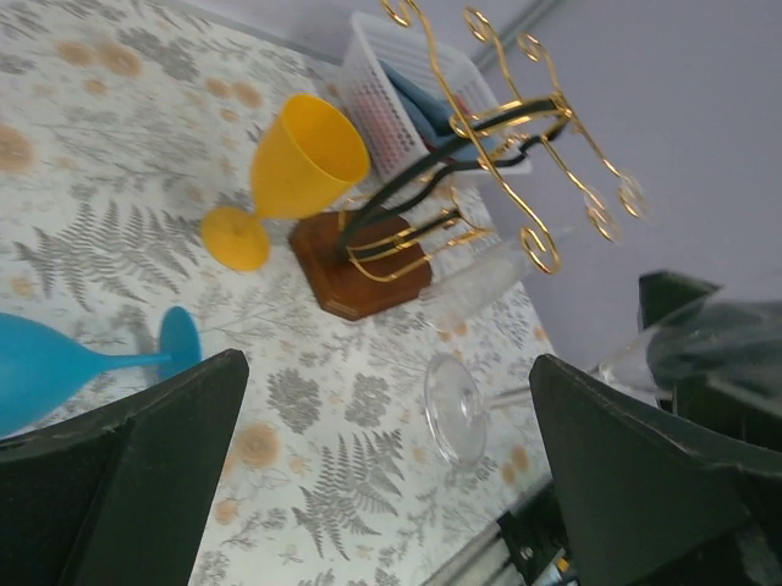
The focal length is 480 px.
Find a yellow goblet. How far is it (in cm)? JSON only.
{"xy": [324, 151], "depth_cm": 42.2}
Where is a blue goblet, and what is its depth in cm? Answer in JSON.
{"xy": [44, 366], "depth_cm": 26.9}
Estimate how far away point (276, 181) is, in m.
0.375
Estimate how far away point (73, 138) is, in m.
0.412
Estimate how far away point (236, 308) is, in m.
0.450
